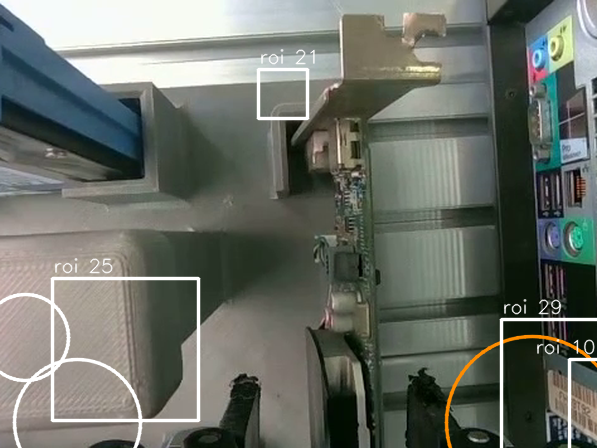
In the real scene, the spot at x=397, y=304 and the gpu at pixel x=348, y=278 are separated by 3.3 inches, point to point.
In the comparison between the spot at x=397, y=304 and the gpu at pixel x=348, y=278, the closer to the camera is the gpu at pixel x=348, y=278.
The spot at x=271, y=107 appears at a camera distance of 8.3 inches.
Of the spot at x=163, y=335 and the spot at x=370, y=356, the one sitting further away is the spot at x=370, y=356.
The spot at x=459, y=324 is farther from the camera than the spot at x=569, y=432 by 1.1 inches.
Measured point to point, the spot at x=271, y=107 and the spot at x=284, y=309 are 3.4 inches apart.
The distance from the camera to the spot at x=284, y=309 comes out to 8.3 inches.
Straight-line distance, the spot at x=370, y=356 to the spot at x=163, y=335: 3.0 inches.
